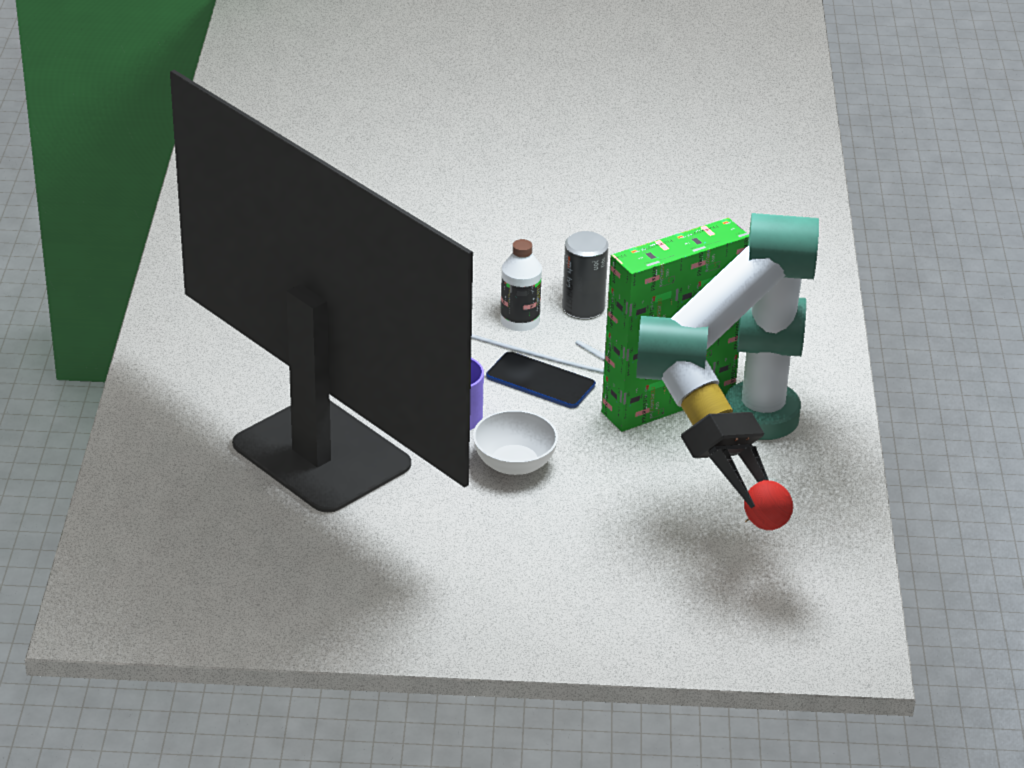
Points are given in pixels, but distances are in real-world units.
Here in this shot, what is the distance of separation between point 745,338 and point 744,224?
579 mm

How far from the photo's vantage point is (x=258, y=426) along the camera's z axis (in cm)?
346.1

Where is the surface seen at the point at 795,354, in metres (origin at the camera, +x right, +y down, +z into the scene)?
(0.396, -0.041, 3.410)

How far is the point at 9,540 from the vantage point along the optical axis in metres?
4.673

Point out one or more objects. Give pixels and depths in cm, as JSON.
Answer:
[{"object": "monitor", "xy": [325, 304], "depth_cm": 324.3}, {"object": "can", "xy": [585, 274], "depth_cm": 365.6}]

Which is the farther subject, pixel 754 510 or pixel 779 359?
pixel 779 359

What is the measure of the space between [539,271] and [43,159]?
4.910 ft

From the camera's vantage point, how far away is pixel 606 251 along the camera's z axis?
3652 mm

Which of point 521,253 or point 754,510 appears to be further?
point 521,253

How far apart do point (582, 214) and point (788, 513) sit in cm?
93.6

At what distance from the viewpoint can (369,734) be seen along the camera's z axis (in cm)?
428.2

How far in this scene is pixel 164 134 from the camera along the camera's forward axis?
471.3cm

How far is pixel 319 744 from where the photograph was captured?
425.9cm

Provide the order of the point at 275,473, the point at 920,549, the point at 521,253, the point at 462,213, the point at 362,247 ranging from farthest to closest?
1. the point at 920,549
2. the point at 462,213
3. the point at 521,253
4. the point at 275,473
5. the point at 362,247

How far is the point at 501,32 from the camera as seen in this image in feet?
14.521

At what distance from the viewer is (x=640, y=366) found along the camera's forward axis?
10.563ft

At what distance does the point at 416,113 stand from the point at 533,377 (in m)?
0.788

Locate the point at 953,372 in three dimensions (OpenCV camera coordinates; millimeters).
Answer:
(938, -24, 5187)
